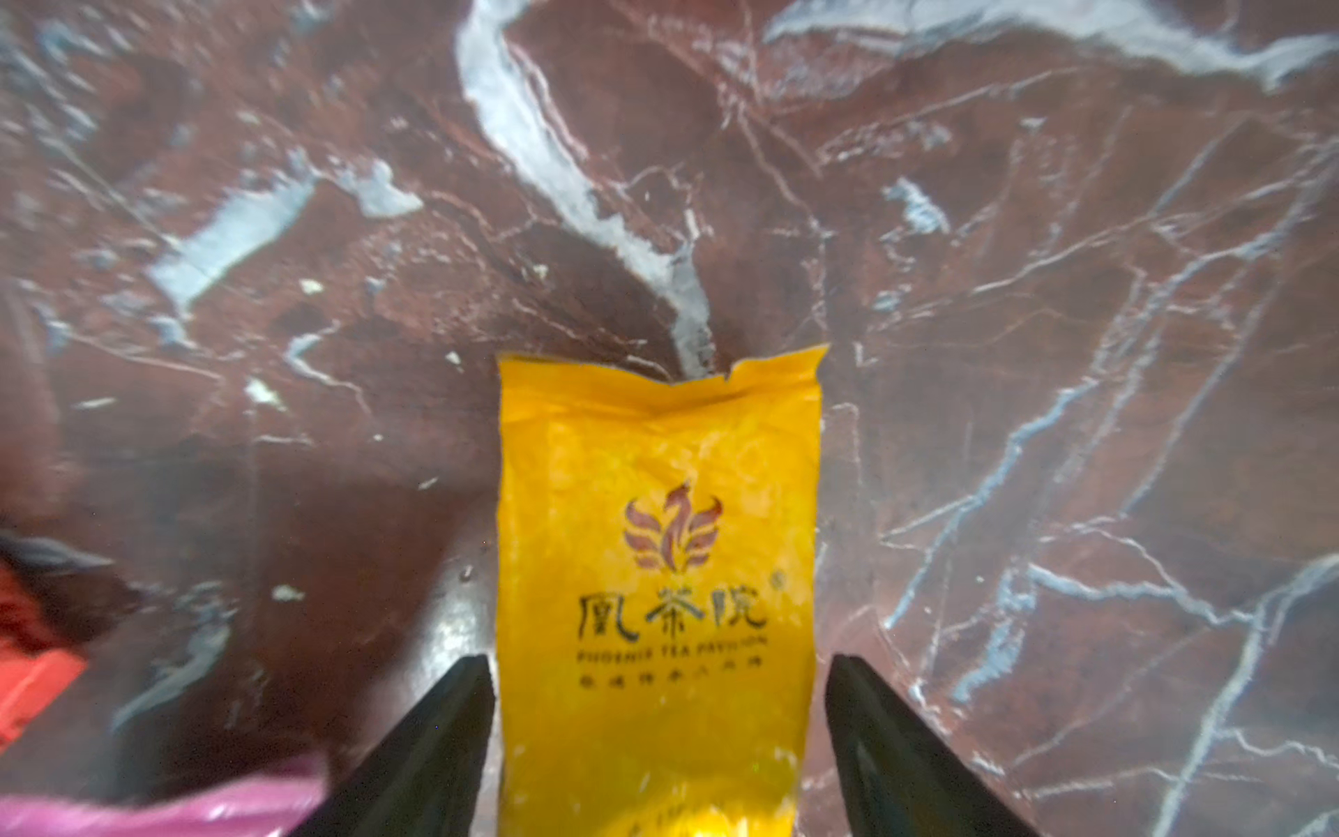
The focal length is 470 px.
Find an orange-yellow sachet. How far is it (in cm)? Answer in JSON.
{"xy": [660, 552], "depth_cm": 7.3}
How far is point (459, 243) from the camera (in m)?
0.091
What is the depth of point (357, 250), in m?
0.089
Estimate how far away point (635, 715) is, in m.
0.072
